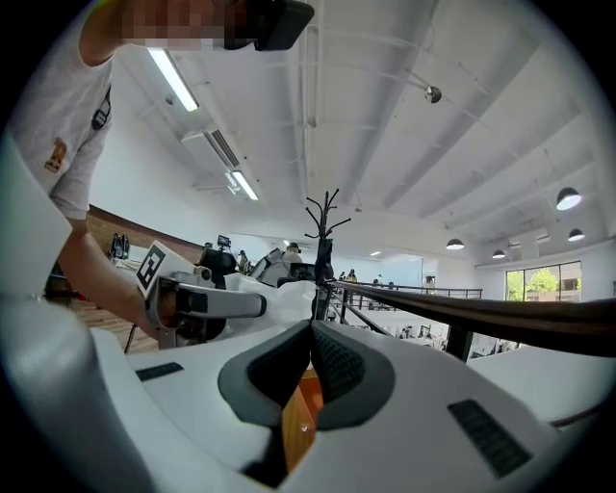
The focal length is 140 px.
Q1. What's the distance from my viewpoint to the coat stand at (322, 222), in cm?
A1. approximately 128.5 cm

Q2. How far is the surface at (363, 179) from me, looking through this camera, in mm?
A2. approximately 4099 mm

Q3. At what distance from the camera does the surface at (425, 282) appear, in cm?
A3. approximately 557.1 cm

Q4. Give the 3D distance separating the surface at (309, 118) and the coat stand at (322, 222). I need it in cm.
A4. approximately 257.2 cm

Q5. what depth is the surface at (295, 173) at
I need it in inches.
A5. approximately 159.7 in

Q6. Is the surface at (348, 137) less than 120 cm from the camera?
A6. nope

